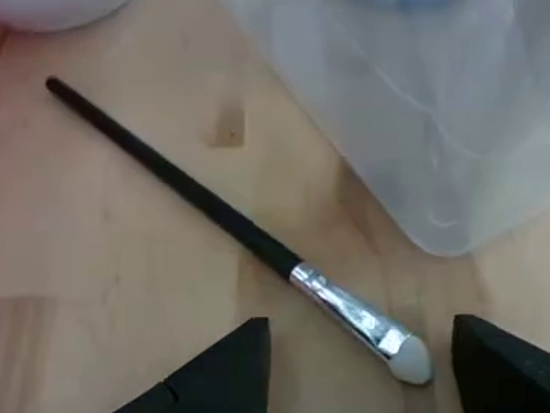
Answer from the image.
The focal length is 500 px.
From the viewpoint of this photo, the paintbrush is 113 millimetres away.
